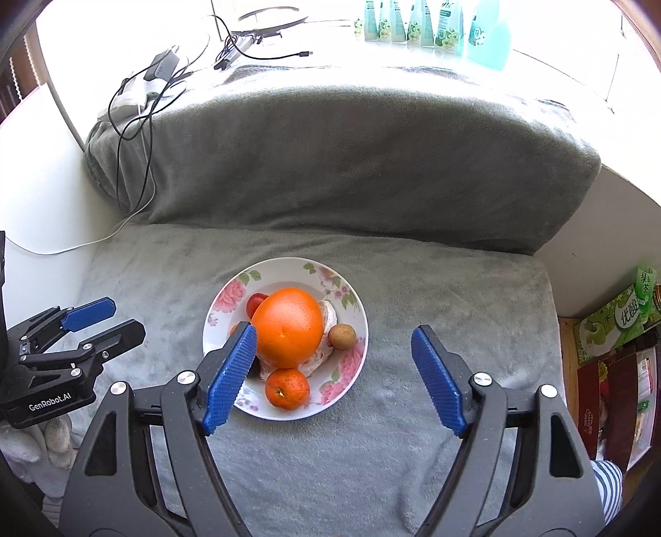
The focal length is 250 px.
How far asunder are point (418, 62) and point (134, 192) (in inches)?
21.87

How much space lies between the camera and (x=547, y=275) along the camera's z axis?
0.271 m

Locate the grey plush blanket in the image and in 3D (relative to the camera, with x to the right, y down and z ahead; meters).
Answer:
(434, 289), at (0.123, 0.035, 0.287)

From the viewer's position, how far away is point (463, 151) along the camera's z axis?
21.3 centimetres

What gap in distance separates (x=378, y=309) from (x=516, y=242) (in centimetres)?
22.1

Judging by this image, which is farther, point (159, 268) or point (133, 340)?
point (159, 268)

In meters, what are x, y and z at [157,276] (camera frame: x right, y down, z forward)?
(-0.275, 0.025, 0.331)

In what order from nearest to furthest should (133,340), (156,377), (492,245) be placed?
(133,340)
(156,377)
(492,245)

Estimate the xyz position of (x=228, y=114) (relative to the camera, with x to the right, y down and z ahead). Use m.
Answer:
(-0.114, -0.160, 0.228)

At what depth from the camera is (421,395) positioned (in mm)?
225

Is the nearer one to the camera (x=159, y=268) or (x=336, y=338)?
(x=336, y=338)

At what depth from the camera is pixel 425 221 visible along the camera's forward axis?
308 mm

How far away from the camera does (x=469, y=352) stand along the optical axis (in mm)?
242

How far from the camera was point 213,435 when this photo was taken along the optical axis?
0.209 m

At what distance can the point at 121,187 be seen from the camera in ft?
1.180

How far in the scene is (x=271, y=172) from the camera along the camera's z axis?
0.298m

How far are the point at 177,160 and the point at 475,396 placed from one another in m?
0.399

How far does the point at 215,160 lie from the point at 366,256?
23.0 centimetres
